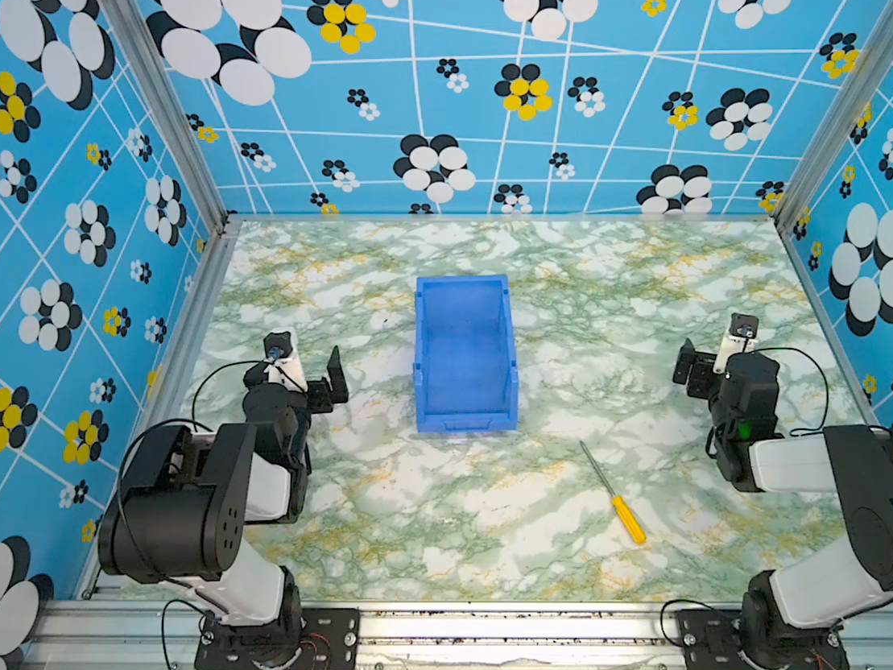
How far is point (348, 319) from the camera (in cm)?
107.2
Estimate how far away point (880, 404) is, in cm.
98.4
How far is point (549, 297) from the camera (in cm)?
110.4
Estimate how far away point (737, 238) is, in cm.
118.7
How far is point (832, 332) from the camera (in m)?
1.10
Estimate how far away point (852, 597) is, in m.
0.54
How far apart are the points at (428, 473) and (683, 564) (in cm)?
37.5
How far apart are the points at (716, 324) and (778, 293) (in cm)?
15.3
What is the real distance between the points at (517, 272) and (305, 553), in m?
0.60
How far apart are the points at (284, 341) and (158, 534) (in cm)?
34.6
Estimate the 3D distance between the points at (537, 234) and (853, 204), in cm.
56.3
